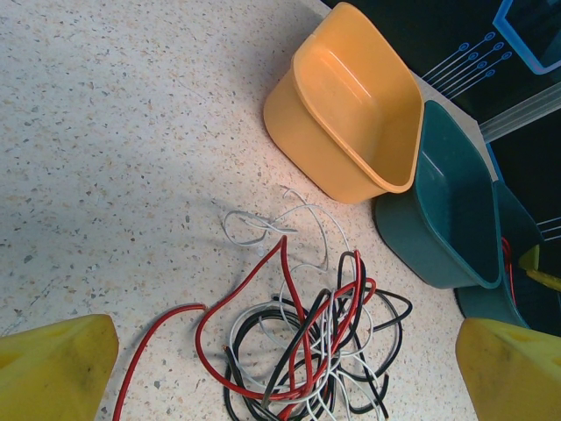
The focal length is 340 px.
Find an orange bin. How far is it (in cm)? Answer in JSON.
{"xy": [344, 113], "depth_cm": 42.6}
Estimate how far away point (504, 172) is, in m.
0.804
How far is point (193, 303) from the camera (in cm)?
22.1
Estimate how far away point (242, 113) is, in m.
0.317
